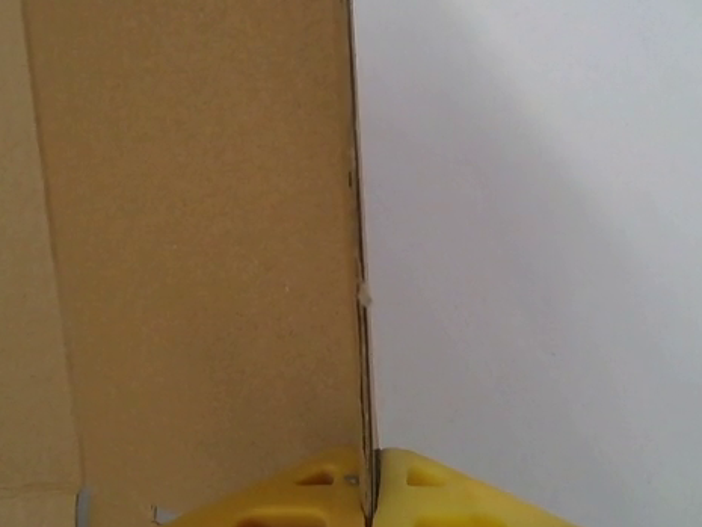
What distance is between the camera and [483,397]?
0.718 ft

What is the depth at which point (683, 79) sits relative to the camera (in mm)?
300

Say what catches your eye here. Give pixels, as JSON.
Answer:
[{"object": "brown panel", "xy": [174, 204]}]

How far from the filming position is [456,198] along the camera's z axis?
0.245 meters

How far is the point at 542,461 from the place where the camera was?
216mm

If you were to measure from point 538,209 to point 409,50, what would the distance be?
0.301ft

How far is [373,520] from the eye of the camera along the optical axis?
69 millimetres

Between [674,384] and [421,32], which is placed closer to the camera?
[674,384]

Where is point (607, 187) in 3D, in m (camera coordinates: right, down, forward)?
(0.117, -0.035, 0.265)

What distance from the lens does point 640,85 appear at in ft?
0.957

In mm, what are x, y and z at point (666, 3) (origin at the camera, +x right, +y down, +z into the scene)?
(174, -144, 317)

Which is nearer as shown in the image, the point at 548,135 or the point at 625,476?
the point at 625,476

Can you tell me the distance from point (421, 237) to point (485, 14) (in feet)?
0.416

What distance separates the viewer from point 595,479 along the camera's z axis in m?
0.218

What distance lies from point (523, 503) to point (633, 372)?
19.0cm

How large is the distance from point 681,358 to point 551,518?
210 mm

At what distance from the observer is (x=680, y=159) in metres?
0.281

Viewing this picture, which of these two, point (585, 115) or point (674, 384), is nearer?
point (674, 384)
